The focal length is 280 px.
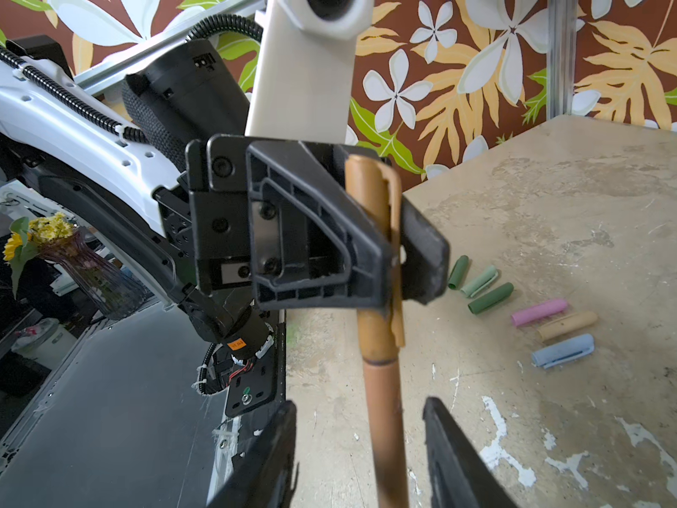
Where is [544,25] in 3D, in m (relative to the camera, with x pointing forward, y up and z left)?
(0.575, 0.454, -0.439)

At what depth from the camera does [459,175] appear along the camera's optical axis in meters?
0.610

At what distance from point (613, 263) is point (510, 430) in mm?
230

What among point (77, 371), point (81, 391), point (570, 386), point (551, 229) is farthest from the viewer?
point (77, 371)

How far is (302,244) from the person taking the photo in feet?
0.394

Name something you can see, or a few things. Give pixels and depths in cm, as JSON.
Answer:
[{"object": "brown cap", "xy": [367, 186], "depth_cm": 8.3}]

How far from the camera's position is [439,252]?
72 millimetres

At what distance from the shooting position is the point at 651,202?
35.4 cm

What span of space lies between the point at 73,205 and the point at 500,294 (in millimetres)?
498

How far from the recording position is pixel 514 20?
0.563 m

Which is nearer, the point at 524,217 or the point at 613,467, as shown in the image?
the point at 613,467

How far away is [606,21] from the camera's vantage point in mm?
498

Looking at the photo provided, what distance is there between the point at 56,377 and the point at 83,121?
0.696 metres

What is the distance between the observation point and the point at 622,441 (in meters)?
0.211

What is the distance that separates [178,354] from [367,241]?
23.41 inches

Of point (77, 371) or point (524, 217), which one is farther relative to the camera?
point (77, 371)

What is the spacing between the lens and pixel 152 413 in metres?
0.464

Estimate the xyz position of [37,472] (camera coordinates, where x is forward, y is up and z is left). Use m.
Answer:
(0.477, -0.317, 0.464)
